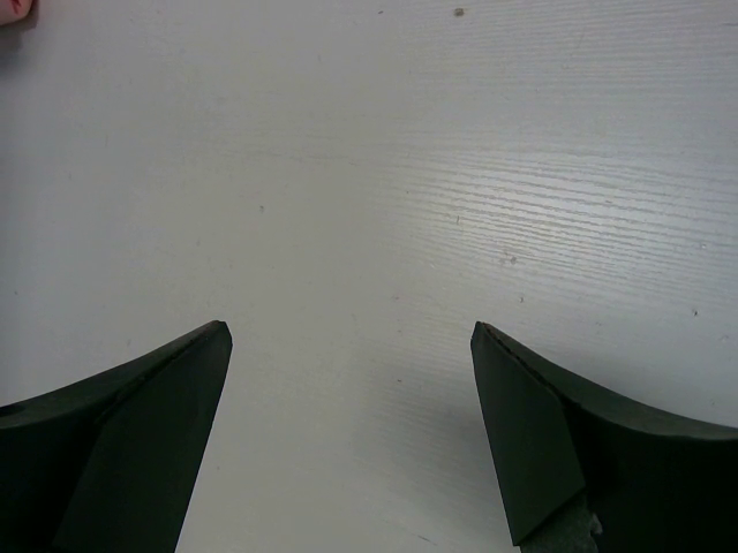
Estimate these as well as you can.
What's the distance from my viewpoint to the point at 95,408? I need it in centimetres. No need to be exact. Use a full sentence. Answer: The distance between the camera and the point at 95,408 comes out to 8 centimetres.
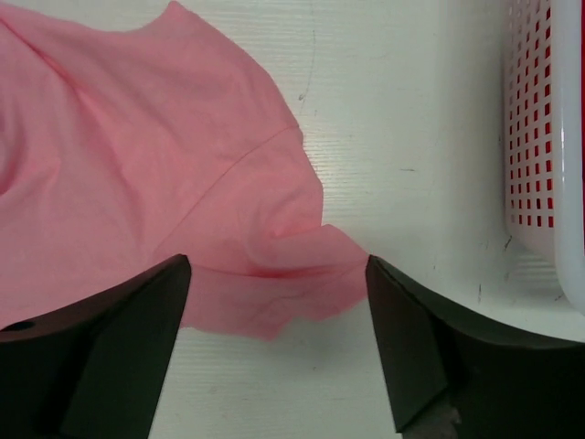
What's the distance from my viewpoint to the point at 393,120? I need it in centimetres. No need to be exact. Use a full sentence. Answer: The distance between the camera and the point at 393,120 comes out to 27 centimetres.
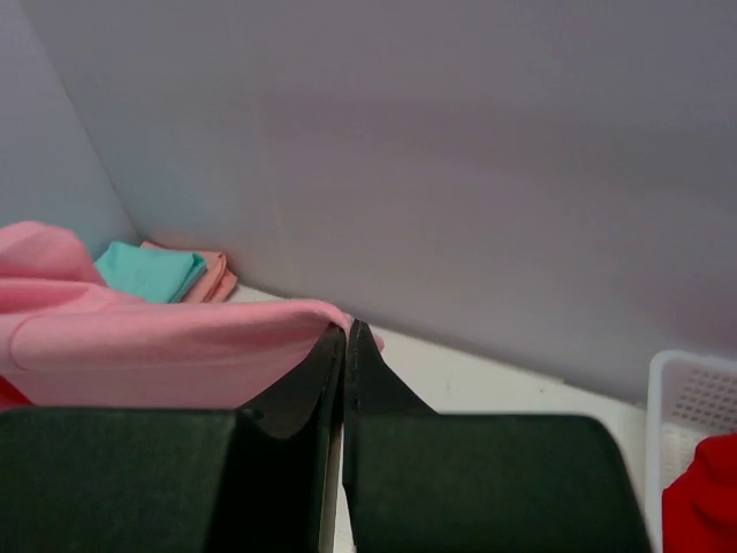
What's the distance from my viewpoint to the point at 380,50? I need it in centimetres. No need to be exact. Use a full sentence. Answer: The distance between the camera and the point at 380,50 comes out to 48 centimetres.
